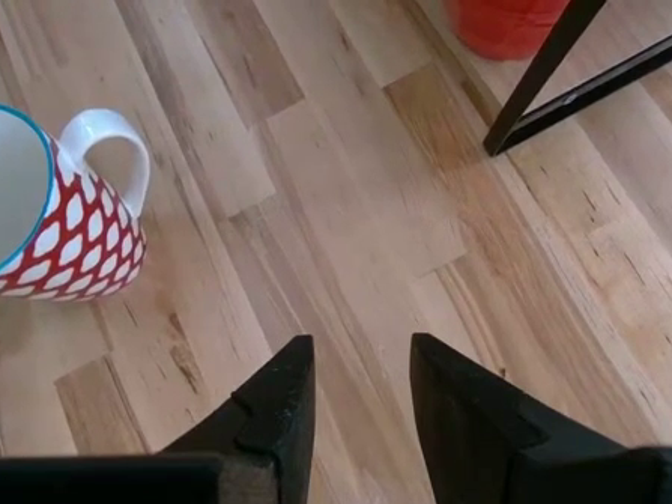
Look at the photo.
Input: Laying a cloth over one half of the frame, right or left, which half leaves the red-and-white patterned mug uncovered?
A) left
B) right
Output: B
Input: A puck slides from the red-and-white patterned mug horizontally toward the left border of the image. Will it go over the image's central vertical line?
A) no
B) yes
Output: A
